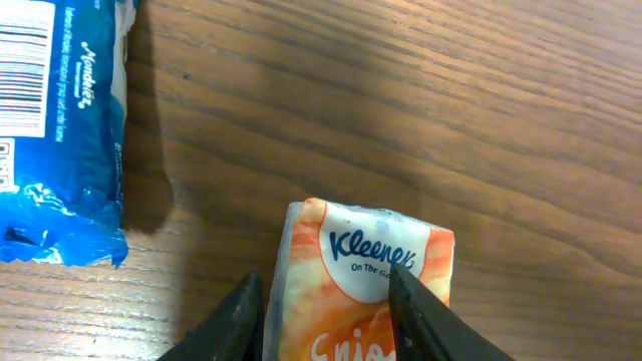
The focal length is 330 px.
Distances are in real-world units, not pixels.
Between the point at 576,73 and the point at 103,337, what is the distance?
23.3 cm

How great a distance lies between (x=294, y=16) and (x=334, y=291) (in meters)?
0.108

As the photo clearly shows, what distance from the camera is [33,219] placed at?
0.076 meters

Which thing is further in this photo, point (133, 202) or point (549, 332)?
point (549, 332)

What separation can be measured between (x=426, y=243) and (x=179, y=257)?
79mm

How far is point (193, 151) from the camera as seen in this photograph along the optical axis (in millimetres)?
113

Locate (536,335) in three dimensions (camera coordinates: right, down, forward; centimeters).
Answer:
(8.8, 6.3, 13.0)

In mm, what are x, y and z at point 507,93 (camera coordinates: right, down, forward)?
(89, -40, 152)

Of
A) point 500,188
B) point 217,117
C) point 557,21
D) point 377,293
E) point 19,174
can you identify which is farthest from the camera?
point 557,21

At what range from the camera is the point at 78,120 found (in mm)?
79

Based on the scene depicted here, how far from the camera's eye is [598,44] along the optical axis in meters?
0.175

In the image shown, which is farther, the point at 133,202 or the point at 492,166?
the point at 492,166

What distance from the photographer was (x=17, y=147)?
72 mm

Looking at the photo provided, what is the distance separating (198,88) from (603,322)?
193mm

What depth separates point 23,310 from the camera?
0.305 feet

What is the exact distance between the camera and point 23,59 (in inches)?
2.97

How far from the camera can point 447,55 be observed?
149mm
